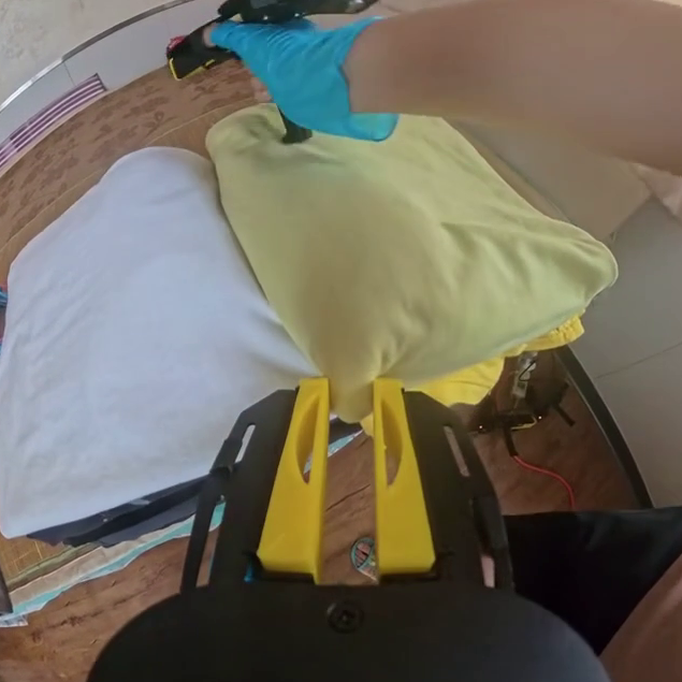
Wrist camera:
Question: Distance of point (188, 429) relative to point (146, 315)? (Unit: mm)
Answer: 90

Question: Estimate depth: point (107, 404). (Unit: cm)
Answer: 17.9

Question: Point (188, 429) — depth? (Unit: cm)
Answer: 19.6

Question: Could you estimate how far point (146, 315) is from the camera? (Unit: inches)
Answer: 8.0

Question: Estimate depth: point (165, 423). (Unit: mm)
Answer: 191

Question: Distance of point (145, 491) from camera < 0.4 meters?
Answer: Yes

